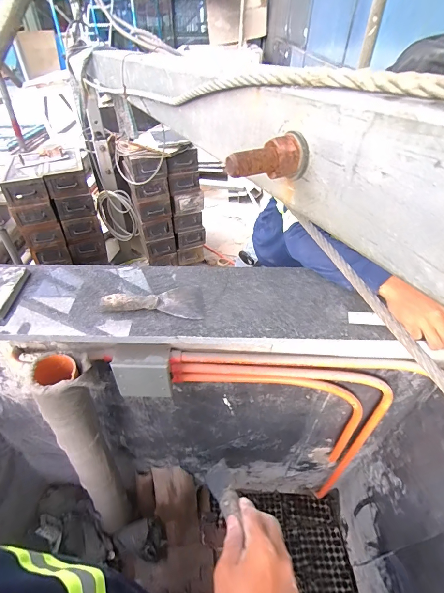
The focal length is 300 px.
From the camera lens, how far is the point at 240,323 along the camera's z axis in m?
0.580

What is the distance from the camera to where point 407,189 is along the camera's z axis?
14.4cm

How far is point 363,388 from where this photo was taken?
2.494ft

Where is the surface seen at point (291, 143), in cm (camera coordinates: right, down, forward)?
(4.4, -9.8, 19.1)

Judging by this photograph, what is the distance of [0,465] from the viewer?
3.232 feet

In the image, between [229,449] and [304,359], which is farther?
[229,449]

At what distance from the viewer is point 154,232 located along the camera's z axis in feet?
6.951

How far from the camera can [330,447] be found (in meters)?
1.010

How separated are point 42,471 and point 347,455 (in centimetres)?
114.2

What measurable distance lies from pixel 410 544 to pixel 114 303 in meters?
0.973

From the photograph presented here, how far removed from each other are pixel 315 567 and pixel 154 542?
0.611 m

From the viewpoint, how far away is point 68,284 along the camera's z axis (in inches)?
25.67

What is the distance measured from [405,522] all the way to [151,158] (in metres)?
1.960

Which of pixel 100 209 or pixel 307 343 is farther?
pixel 100 209

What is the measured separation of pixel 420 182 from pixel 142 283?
1.917 ft

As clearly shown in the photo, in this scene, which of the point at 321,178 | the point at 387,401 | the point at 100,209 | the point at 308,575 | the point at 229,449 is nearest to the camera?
the point at 321,178

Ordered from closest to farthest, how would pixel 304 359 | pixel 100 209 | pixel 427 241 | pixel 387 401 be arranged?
pixel 427 241 < pixel 304 359 < pixel 387 401 < pixel 100 209

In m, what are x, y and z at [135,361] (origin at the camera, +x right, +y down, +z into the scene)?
(-0.178, 0.130, 0.619)

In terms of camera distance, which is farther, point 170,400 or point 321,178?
point 170,400

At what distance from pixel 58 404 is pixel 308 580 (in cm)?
120.7

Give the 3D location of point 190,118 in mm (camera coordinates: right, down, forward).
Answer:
(-38, -210, 344)

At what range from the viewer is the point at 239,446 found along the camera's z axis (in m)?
1.022

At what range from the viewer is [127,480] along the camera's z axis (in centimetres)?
118.5
